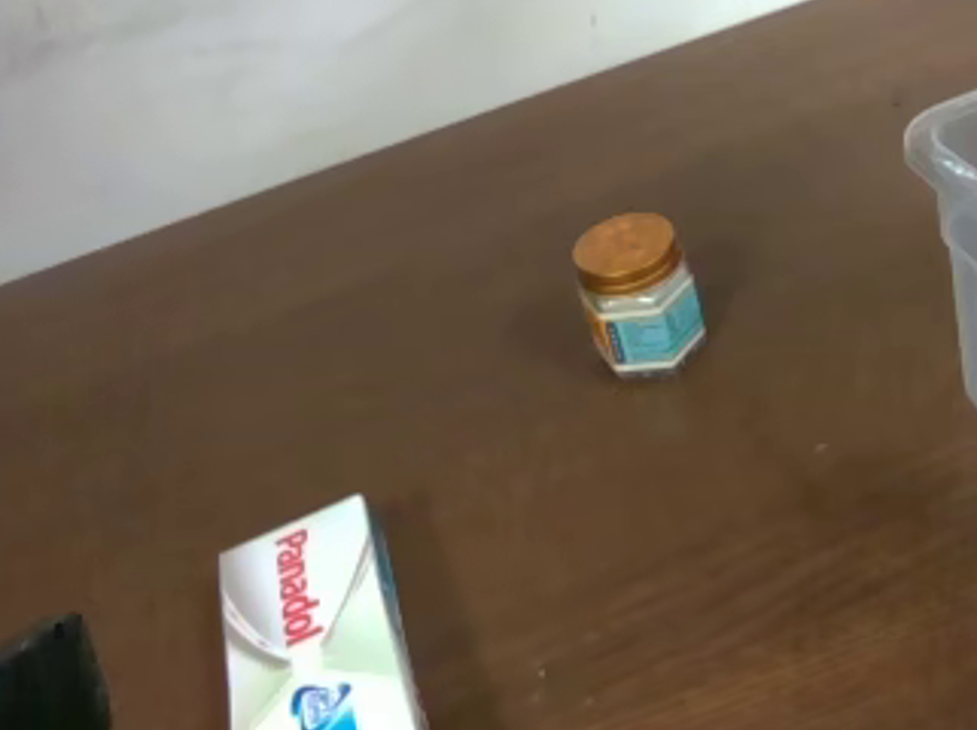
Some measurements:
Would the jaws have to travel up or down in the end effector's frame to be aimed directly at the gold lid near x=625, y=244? Down.
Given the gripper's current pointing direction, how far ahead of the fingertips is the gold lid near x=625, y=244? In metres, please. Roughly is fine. 0.27 m.
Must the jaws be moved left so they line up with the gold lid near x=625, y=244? No.
